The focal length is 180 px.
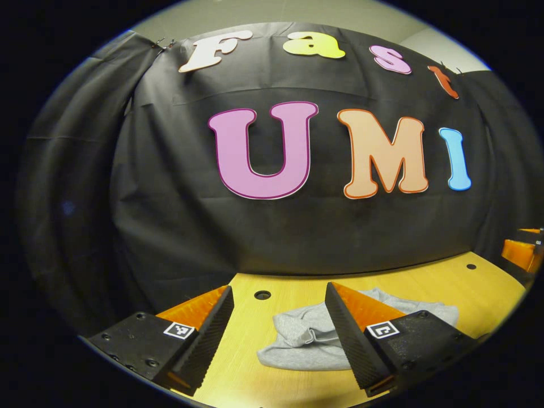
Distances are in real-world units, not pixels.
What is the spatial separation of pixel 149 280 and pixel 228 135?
603mm

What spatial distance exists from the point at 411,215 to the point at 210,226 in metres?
0.619

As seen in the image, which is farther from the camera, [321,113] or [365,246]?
[365,246]

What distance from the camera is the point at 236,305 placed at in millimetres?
452

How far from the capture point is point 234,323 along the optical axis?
371 millimetres

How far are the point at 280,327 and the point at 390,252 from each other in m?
0.439

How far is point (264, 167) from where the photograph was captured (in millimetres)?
451

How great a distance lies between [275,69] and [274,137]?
25.0 cm

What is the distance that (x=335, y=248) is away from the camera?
507mm

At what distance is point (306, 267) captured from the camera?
0.540 m

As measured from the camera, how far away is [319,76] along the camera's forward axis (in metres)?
0.383

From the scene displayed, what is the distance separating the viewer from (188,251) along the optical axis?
52.2cm

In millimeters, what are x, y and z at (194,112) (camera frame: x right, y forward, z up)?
(-226, 422, 295)

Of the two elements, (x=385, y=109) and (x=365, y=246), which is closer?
(x=385, y=109)

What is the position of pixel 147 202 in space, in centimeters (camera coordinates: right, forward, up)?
(-39.0, 46.9, 0.8)

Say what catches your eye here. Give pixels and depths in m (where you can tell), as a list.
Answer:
- tabletop [263, 294]: 0.506 m
- grey zip-neck garment [303, 343]
- yellow wooden table [439, 283]

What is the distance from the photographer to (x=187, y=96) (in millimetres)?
408
